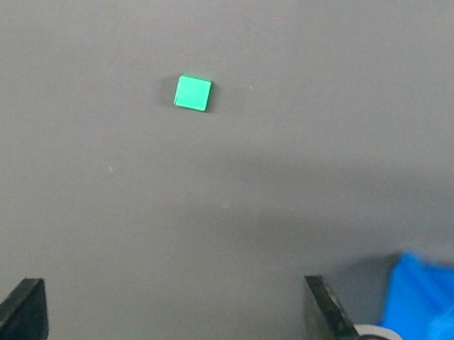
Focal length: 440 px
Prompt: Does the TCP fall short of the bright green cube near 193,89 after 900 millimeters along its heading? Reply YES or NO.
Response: NO

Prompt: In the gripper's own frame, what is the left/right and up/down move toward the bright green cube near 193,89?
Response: 2 millimeters to the left, then 91 millimeters up

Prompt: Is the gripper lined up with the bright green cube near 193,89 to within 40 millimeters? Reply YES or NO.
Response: NO

